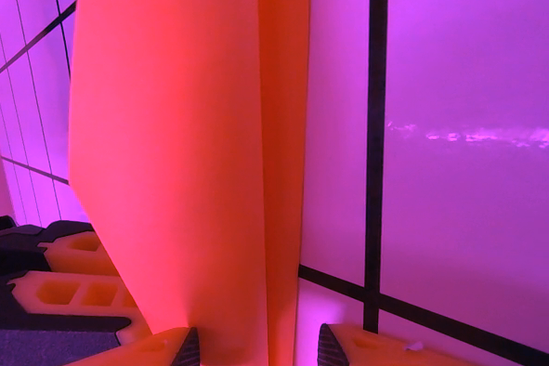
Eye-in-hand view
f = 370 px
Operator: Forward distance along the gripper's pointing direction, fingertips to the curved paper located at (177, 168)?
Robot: 0.015 meters
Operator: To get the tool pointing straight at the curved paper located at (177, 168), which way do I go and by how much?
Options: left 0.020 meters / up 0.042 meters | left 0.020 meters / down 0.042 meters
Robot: left 0.020 meters / up 0.042 meters
